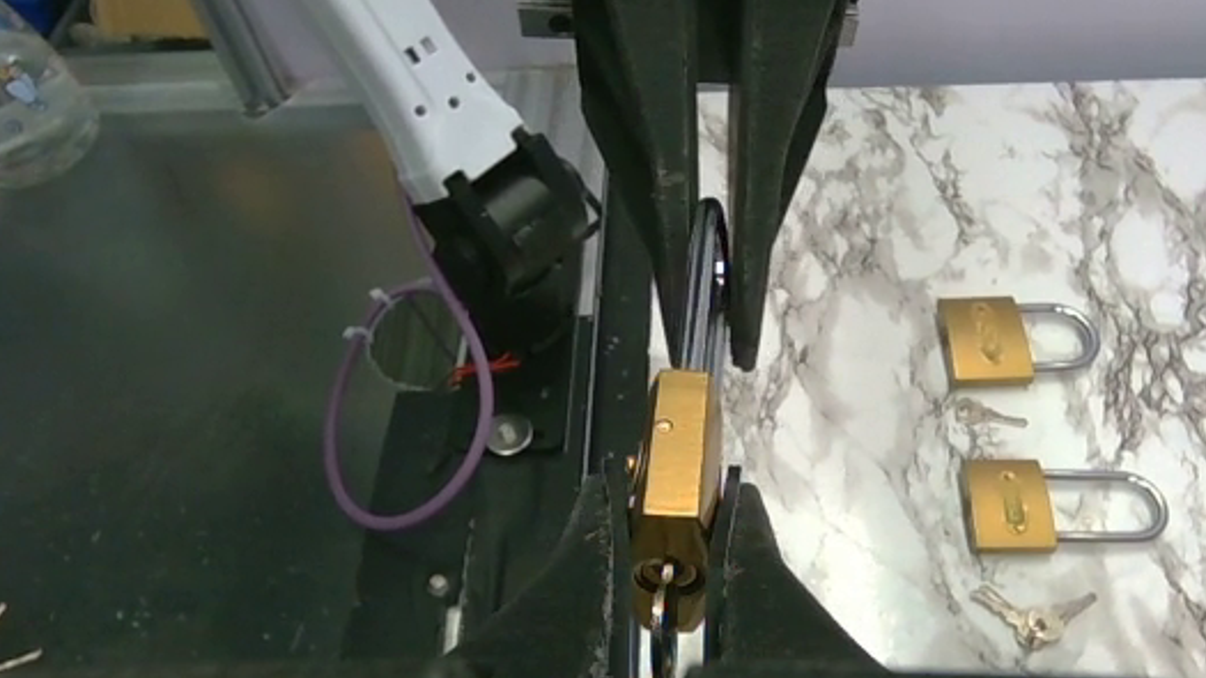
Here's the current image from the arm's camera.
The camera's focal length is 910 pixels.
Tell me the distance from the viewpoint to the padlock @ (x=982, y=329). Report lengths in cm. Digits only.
58.2
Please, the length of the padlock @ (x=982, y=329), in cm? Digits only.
10.5
